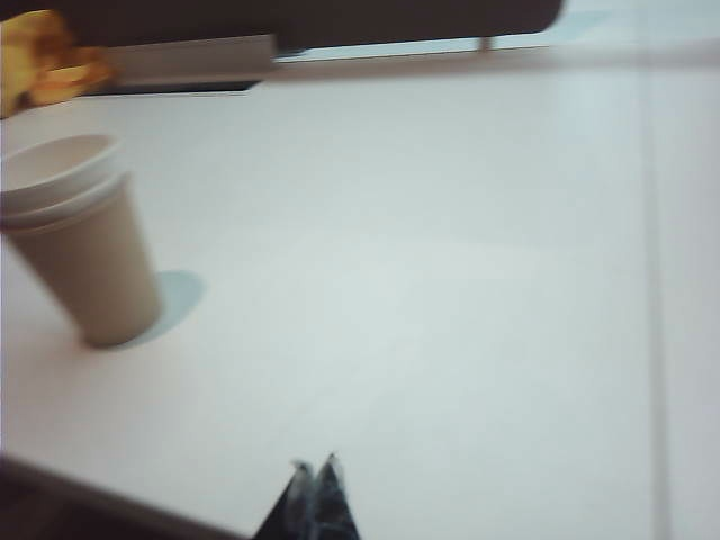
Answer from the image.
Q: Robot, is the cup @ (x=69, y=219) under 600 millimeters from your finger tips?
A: yep
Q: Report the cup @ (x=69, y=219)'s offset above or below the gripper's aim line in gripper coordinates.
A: 38 millimeters down
